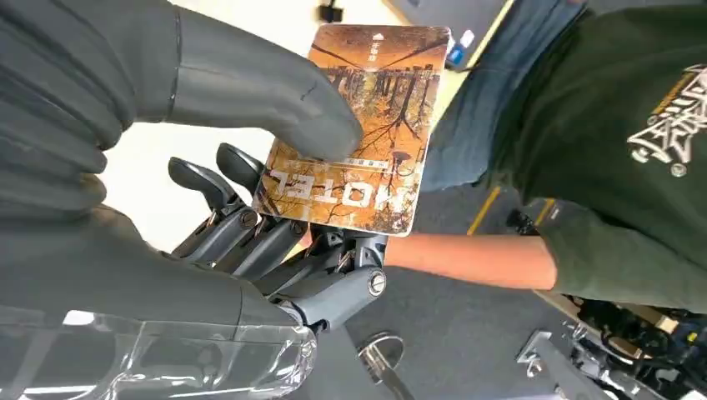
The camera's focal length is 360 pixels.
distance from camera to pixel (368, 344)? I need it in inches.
Roughly 70.5 inches.
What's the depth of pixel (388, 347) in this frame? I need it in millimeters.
Roughly 1898 millimeters.
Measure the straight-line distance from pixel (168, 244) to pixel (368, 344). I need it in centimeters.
Roughly 160.1 centimeters.
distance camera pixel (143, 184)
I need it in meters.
Roughly 0.324 meters.
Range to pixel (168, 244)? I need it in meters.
Roughly 0.357 meters.
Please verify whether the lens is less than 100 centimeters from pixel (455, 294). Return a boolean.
False
